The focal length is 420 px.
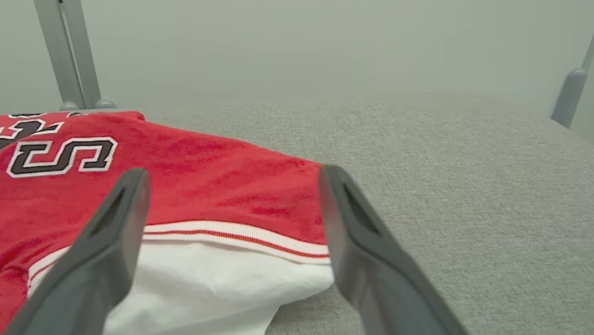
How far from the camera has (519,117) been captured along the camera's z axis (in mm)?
461

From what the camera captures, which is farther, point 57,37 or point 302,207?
point 57,37

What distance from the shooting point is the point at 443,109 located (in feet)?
1.515

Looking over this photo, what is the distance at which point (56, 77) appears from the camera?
27.58 inches

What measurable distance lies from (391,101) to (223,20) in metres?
0.378

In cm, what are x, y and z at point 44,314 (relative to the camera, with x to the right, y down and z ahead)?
(-4.0, 2.4, 6.2)

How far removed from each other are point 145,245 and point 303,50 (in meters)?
0.639

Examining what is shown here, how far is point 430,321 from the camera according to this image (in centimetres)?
7.2

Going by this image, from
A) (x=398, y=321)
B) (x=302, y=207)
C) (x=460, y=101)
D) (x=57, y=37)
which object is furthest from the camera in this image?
(x=57, y=37)

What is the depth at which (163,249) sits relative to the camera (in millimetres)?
194

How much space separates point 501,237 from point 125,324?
233mm

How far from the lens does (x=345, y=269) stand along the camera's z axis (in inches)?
3.54

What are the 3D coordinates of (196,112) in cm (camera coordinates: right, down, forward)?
(-10.4, -5.7, 42.7)

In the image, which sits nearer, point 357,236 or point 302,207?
point 357,236

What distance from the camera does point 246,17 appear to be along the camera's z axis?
720 mm

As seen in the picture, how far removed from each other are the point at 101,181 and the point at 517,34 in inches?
33.48

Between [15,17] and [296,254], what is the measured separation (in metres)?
0.697

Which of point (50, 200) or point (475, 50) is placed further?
point (475, 50)

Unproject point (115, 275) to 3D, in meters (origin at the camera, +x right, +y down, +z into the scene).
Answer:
(-0.035, 0.021, 0.078)

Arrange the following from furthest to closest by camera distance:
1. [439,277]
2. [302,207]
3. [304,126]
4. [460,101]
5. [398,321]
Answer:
[460,101] → [304,126] → [439,277] → [302,207] → [398,321]

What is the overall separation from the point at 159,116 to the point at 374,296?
0.372m

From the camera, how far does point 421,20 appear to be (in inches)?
31.44

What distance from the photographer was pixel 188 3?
0.686 m
